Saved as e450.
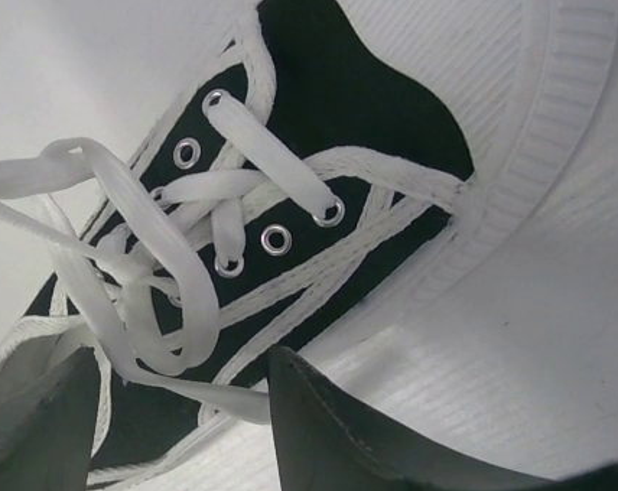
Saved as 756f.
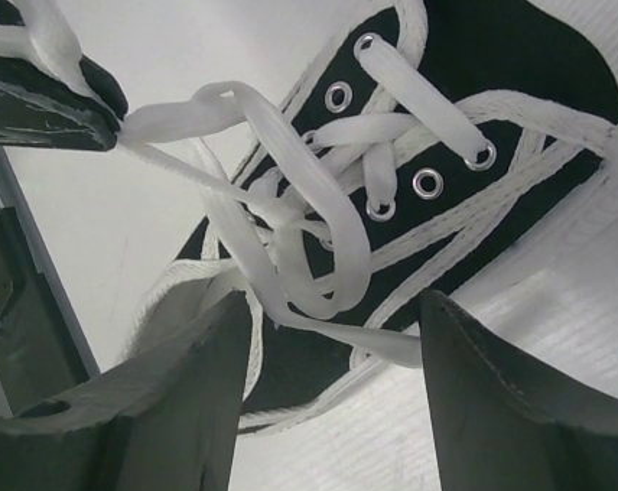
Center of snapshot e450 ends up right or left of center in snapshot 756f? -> right
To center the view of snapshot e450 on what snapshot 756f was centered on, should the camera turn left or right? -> left
